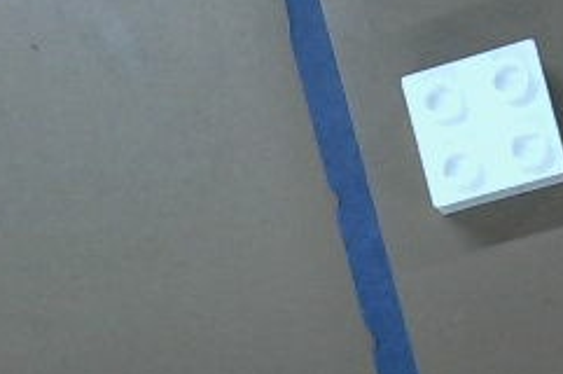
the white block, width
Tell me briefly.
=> 31 millimetres, roughly.
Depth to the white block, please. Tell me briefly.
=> Around 246 millimetres.
